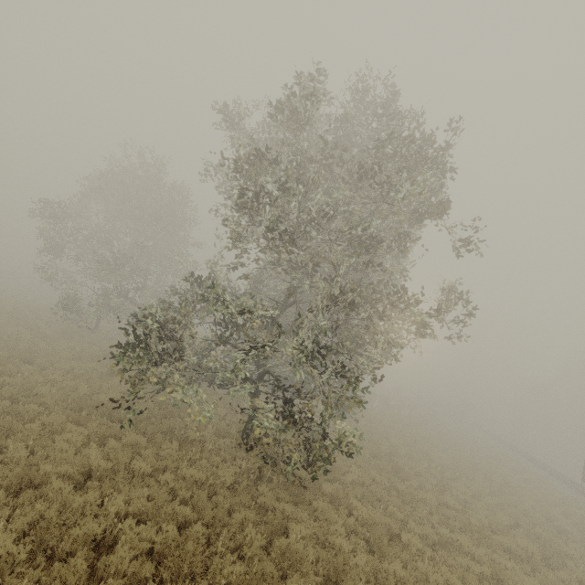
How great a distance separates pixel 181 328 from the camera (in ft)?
31.0

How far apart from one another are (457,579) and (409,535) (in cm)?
156

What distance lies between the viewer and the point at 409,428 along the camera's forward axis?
29.4 meters

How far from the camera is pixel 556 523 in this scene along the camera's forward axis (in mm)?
15570

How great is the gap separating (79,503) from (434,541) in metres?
10.8

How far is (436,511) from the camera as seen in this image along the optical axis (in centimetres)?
1227

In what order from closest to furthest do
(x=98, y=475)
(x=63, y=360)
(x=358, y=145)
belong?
(x=98, y=475) < (x=358, y=145) < (x=63, y=360)

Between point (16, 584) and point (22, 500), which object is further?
point (22, 500)

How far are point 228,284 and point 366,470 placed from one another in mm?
11327

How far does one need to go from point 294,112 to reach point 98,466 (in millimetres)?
11833

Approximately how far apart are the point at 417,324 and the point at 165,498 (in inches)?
442

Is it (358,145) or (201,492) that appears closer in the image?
(201,492)

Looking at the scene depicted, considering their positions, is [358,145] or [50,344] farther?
[50,344]

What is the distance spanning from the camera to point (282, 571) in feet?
21.8

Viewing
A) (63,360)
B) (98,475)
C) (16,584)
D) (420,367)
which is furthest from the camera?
(420,367)

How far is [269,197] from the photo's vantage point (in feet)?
24.4

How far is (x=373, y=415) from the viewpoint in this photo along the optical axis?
29828mm

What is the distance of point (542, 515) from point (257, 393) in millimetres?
17315

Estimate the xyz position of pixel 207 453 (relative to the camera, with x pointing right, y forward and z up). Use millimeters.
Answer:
(-3004, 10391, -5731)

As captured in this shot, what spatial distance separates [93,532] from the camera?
5738 millimetres
